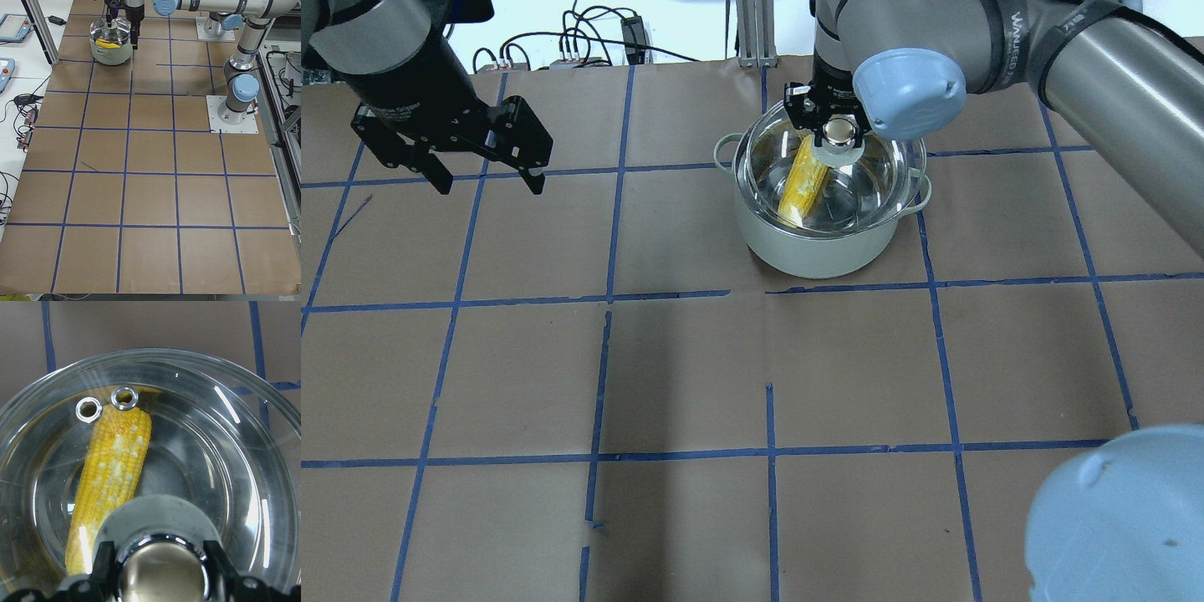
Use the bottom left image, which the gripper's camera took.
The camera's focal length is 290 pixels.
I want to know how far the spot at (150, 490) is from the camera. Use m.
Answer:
approx. 0.280 m
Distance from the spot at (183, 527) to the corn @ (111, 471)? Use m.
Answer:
approx. 0.111 m
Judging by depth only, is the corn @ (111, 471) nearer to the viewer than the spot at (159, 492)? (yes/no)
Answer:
yes
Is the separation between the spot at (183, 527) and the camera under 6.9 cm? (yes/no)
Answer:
no
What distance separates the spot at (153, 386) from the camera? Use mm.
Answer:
approx. 214 mm
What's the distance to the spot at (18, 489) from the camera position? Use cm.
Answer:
approx. 22.0 cm
